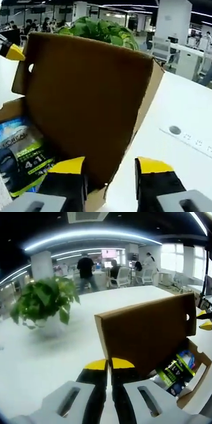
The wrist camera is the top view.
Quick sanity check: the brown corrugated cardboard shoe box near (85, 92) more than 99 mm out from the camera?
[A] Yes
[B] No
A

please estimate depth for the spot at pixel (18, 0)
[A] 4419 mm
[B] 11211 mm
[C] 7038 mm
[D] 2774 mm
A

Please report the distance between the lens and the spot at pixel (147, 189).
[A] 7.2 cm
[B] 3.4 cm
A

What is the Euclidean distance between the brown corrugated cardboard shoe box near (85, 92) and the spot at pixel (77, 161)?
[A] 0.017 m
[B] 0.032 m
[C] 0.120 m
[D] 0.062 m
C

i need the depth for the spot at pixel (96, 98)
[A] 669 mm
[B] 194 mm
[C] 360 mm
B

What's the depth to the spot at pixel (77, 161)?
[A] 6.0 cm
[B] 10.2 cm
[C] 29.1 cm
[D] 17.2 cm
B

